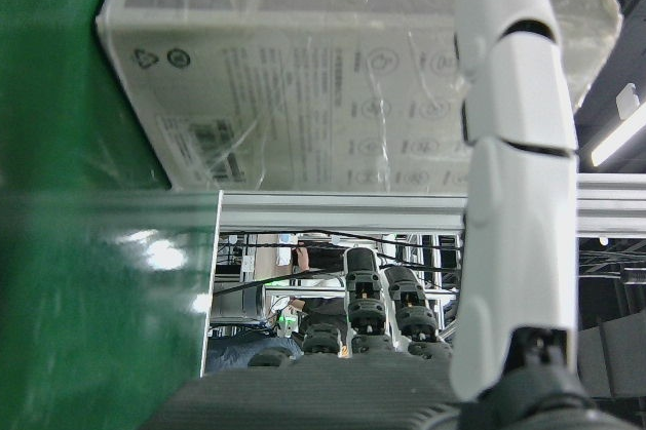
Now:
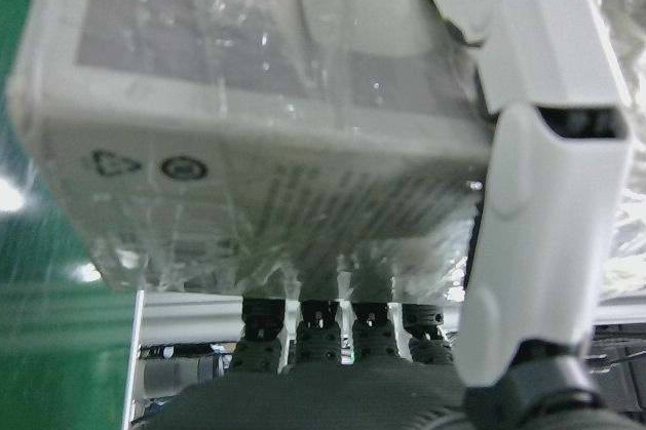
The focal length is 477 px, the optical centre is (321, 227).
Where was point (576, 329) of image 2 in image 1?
moved
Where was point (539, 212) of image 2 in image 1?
moved
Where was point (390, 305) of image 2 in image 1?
hidden
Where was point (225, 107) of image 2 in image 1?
out of view
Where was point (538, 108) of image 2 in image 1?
moved
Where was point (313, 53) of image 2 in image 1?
out of view
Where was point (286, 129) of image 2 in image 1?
out of view
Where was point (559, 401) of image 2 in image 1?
on the gripper
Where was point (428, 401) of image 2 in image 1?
on the gripper
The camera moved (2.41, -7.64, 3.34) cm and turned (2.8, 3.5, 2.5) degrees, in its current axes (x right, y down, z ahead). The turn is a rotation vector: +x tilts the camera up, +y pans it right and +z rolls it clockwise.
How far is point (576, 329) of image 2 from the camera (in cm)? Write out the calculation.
In image 1: it moved, so can't triangulate
Estimated depth: about 6.9 cm
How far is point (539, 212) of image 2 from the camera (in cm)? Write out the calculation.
In image 1: it moved, so can't triangulate
Estimated depth: about 6.8 cm
